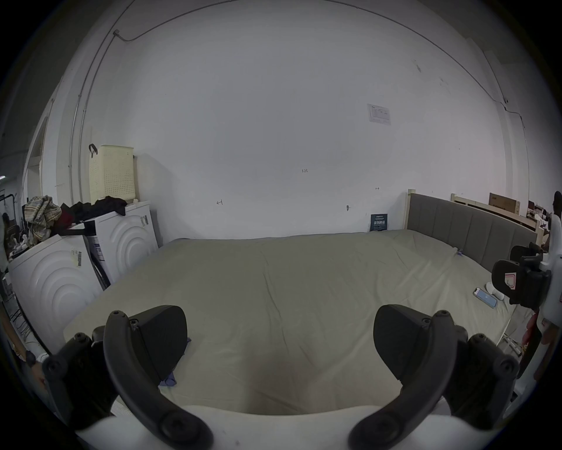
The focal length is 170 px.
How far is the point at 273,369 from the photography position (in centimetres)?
29.5

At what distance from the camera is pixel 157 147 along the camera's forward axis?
3.414 feet

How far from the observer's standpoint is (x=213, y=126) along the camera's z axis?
103.3 cm

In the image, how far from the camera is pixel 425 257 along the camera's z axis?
2.214 ft

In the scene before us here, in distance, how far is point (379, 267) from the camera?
26.72 inches

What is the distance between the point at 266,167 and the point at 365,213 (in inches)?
33.68

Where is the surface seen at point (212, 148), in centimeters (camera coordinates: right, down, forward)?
(-51.0, -56.6, 107.9)

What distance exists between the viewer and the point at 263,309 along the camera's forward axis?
1.642ft

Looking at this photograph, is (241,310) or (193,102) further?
(193,102)

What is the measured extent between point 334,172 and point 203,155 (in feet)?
3.231

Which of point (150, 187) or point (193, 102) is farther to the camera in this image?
point (150, 187)

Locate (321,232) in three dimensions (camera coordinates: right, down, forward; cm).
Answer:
(31.7, 5.1, 127.2)

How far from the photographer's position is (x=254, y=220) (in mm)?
1232

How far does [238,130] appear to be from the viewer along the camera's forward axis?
1.053 m

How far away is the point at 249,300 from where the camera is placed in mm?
543

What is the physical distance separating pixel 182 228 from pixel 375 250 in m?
1.423

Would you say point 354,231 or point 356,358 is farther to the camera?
point 354,231

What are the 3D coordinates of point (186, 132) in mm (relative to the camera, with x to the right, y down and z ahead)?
(-741, -728, 1028)

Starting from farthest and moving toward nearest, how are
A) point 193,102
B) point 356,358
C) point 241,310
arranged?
point 193,102
point 241,310
point 356,358

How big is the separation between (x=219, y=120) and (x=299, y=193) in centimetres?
82.2

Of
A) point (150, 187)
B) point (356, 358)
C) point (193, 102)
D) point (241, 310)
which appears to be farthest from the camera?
point (150, 187)

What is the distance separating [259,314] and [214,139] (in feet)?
3.822

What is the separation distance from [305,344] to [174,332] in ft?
1.349
